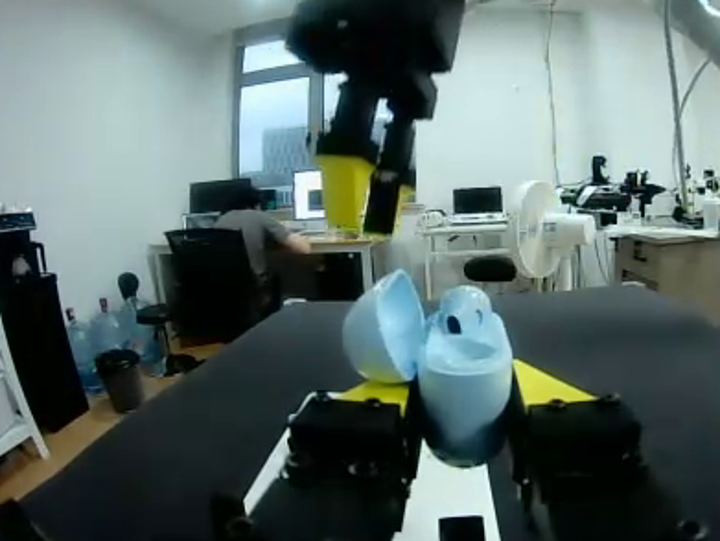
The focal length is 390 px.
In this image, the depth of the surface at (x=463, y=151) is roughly 9 feet.
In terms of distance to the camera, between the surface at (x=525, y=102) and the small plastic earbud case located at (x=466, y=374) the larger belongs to the surface at (x=525, y=102).
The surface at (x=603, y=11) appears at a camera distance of 7 feet.
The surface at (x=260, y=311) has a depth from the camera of 6 feet.
